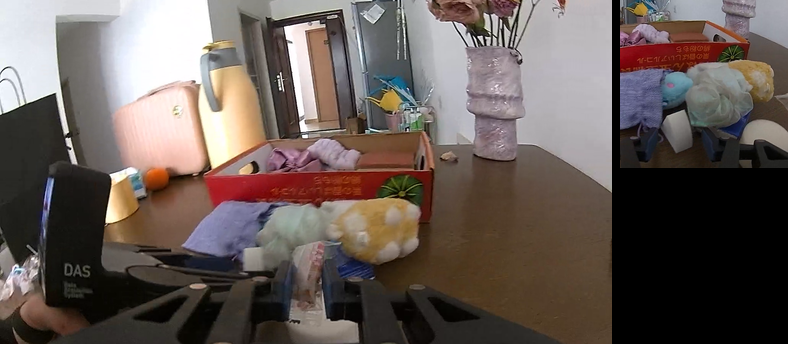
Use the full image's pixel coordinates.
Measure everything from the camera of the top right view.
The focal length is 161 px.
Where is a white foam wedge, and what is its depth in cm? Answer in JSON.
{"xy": [679, 132], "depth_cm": 15.3}
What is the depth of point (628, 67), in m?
0.243
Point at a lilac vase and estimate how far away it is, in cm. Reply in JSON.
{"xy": [740, 5], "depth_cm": 48.6}
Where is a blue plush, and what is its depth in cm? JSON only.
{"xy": [674, 88], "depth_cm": 19.4}
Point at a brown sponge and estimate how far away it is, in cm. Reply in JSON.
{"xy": [689, 36], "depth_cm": 41.8}
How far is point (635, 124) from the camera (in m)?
0.176
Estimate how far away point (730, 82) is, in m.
0.139
